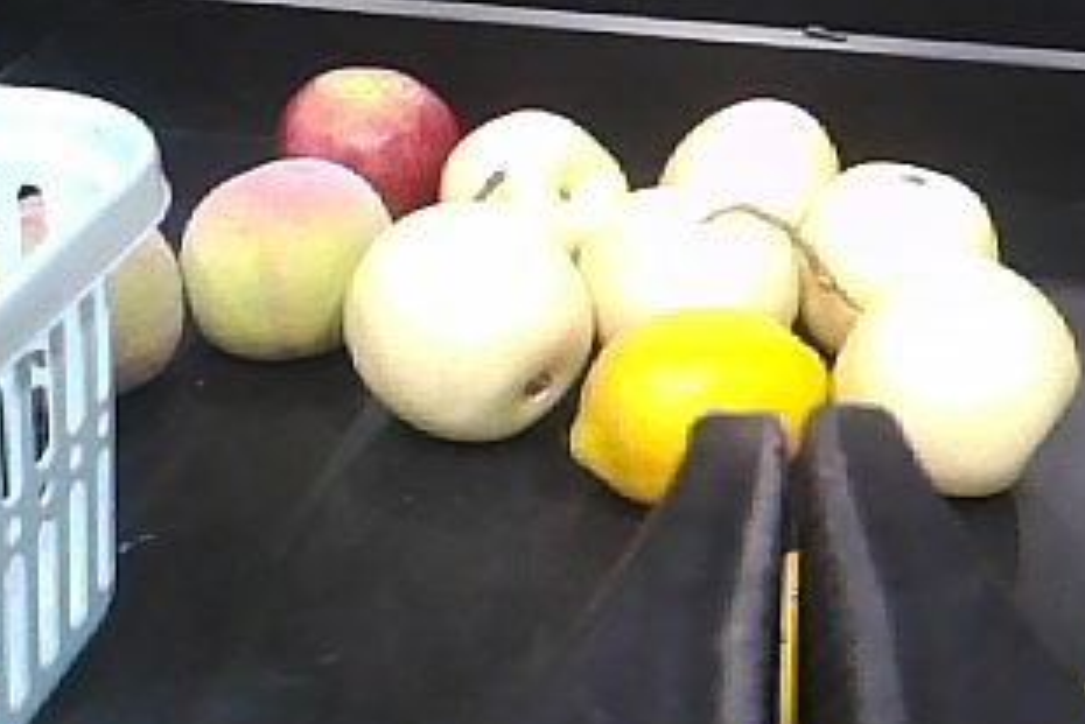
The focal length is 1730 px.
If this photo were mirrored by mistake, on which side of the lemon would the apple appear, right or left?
Right
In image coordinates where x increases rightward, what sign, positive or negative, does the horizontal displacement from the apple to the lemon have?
Positive
